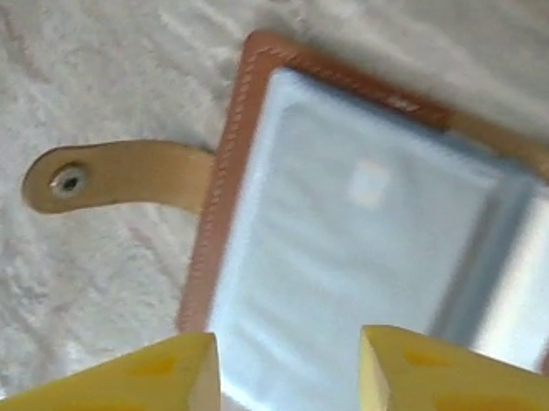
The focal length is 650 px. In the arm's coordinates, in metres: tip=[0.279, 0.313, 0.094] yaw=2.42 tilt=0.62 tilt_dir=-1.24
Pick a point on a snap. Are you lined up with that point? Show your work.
Snap: at (68, 181)
Where the gripper would land, going straight down: (433, 234)
Gap right in the picture ≈ -0.094 m
Gap up in the picture ≈ 0.007 m
Picture right, in the arm's axes = (cos(yaw), sin(yaw)) = (cos(2.42), sin(2.42)) = (-0.751, 0.661)
Picture up, in the arm's axes = (-sin(yaw), cos(yaw)) = (-0.661, -0.751)
Move = gap right * picture right + gap up * picture up = -0.094 * (-0.751, 0.661) + 0.007 * (-0.661, -0.751) = (0.066, -0.067) m
Goal = tip + move = (0.279, 0.313) + (0.066, -0.067) = (0.345, 0.246) m
Distance to move = sqrt(0.066^2 + (-0.067)^2) = 0.094 m
Lined up (within 0.02 m)? 0.094 >= 0.02, so no
